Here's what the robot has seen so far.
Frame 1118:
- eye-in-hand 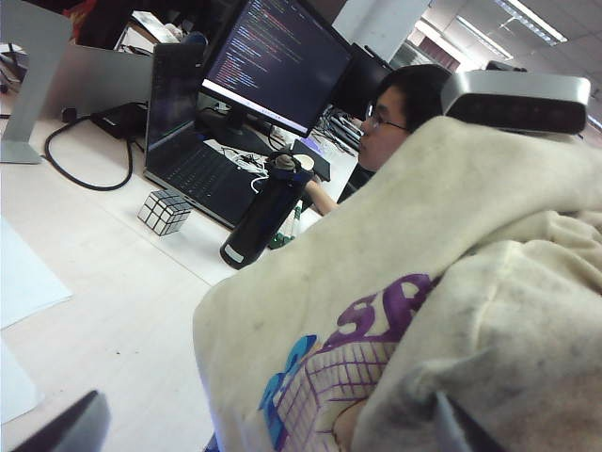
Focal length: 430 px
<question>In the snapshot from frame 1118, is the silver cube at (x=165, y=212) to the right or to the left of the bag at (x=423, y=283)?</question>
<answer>left</answer>
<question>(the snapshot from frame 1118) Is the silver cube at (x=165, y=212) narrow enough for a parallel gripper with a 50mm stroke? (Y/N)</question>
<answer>N</answer>
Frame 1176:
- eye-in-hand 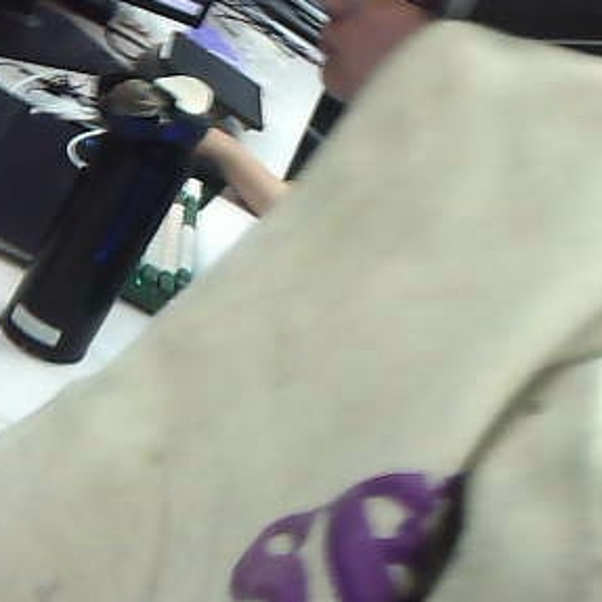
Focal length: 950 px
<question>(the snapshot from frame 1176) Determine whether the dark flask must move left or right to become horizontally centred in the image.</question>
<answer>right</answer>
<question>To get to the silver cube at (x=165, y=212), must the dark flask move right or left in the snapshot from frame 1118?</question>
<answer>left</answer>
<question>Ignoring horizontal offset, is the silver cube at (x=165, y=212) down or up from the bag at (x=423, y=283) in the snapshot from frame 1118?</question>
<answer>up</answer>
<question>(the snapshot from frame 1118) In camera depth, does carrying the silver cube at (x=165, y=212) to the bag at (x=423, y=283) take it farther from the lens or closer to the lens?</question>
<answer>closer</answer>
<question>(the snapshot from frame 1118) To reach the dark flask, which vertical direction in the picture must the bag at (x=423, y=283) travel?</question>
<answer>up</answer>
